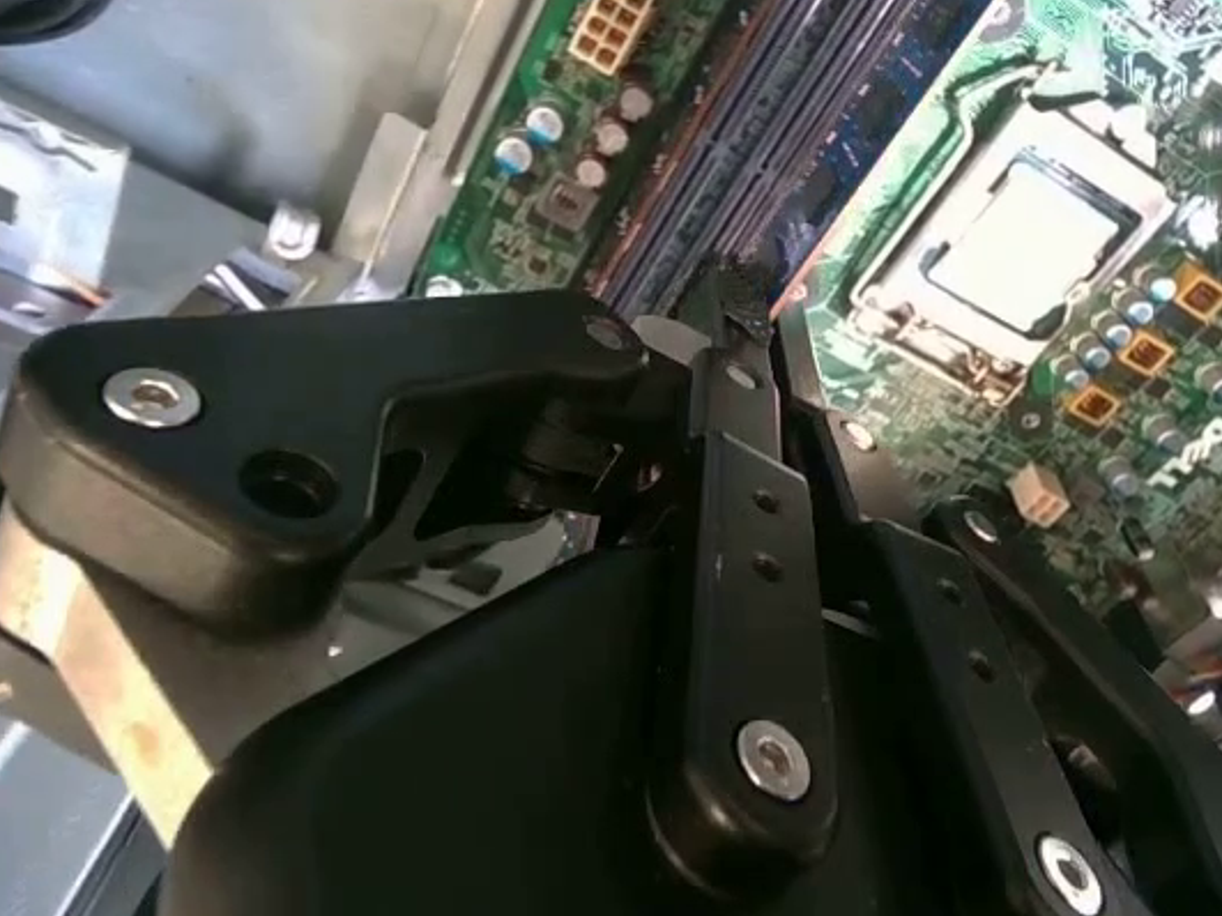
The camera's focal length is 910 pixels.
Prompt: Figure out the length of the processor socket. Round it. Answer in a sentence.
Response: The length of the processor socket is about 7 cm.

